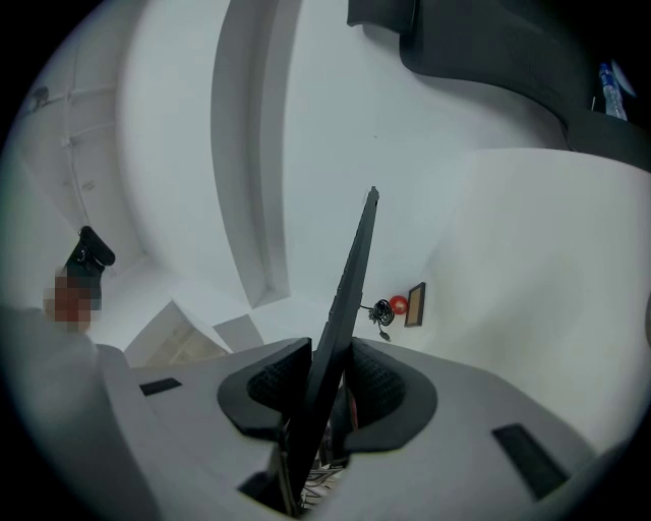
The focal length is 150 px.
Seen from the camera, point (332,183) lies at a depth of 0.423 m.
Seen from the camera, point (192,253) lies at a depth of 0.599 m.
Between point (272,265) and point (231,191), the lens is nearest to point (231,191).
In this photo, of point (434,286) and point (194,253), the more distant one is point (194,253).
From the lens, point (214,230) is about 0.597 m away.
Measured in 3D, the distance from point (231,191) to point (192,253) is 0.386 m.
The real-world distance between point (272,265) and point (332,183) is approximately 0.439 m.
